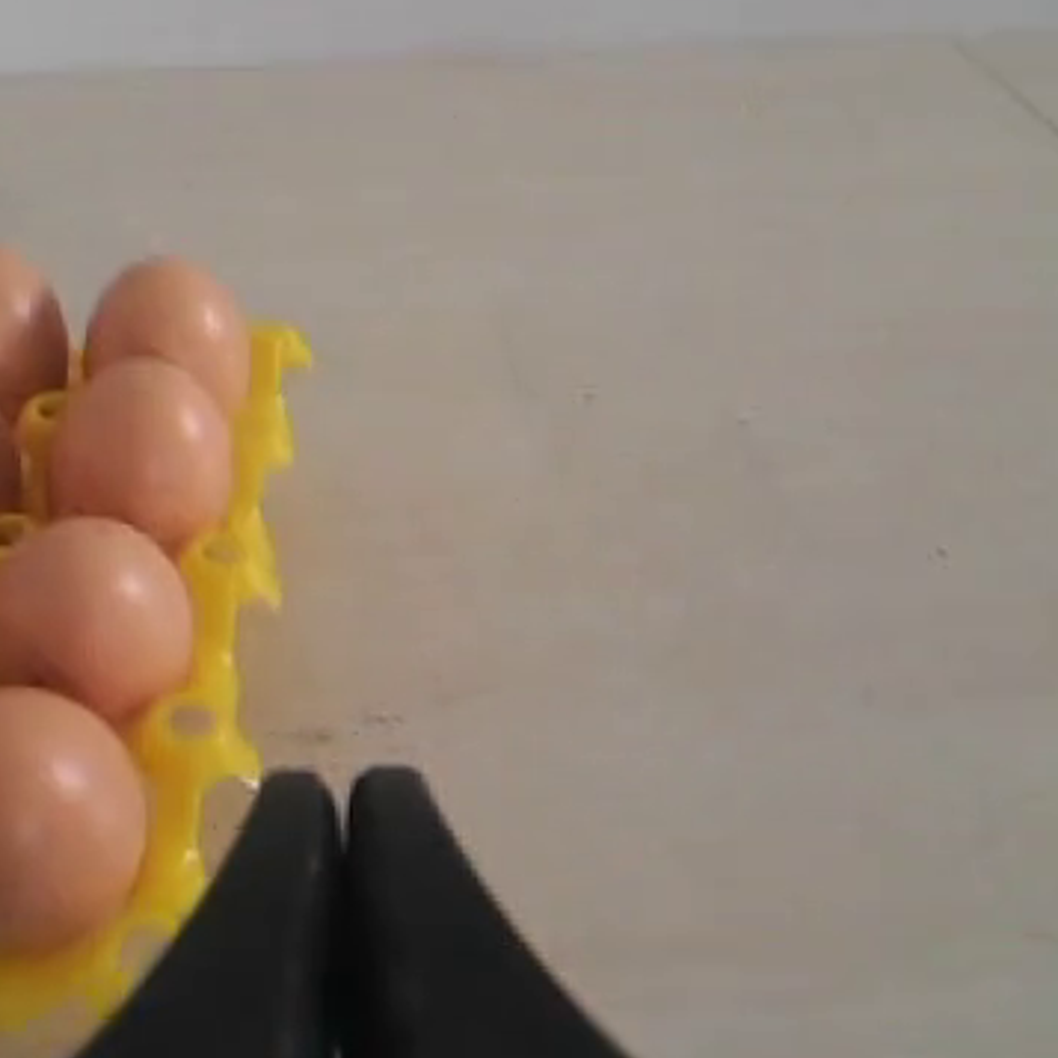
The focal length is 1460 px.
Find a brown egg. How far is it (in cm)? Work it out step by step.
Location: (19, 804)
Endpoints: (20, 689), (20, 952)
Span in pixels = 952 - 689 = 263 px
Physical span ≈ 4.5 cm
Distance = focal length × physical span / span in pixels = 1460 × 4.5 / 263 = 25.0 cm
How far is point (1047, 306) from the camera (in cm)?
50.5
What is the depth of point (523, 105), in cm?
63.6
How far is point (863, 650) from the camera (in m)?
0.370
